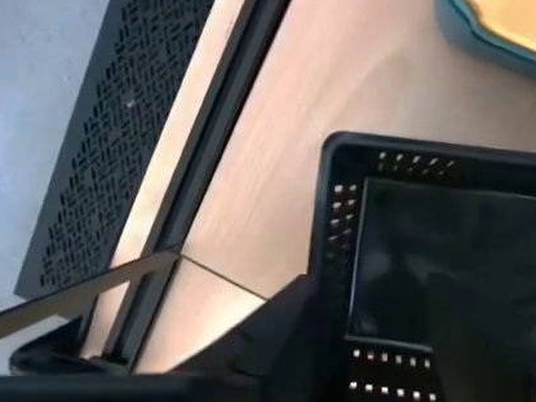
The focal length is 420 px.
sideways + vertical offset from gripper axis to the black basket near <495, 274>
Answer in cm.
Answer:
Go 7.4 centimeters right and 4.4 centimeters down.
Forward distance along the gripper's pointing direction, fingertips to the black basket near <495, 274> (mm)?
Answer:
Approximately 95 millimeters.
